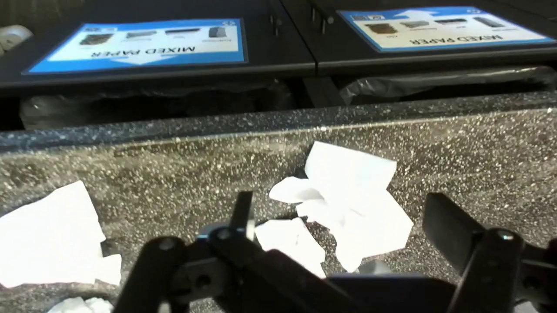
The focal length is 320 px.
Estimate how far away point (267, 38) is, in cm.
50.7
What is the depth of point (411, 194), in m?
0.350
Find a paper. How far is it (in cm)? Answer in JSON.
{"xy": [356, 208], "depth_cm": 27.3}
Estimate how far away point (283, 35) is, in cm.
52.3
